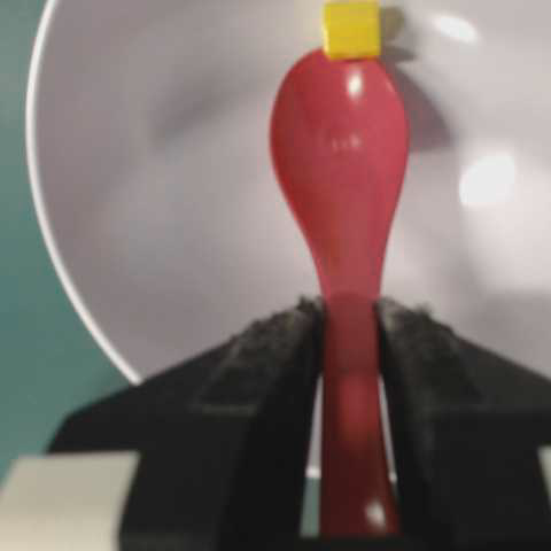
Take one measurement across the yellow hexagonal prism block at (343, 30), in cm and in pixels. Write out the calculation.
True size ≈ 1.4 cm
Opposite edges: (323, 30), (381, 30)
Size in pixels = 381 - 323 = 58 px
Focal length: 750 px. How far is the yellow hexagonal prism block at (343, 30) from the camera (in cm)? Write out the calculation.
Distance from the camera = focal length * true size / size in pixels = 750 * 1.4 / 58 = 18.1 cm
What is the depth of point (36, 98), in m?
0.171
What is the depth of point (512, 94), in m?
0.201
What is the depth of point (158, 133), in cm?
20.3
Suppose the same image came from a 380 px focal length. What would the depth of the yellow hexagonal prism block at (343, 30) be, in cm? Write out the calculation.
Distance from the camera = focal length * true size / size in pixels = 380 * 1.4 / 58 = 9.2 cm
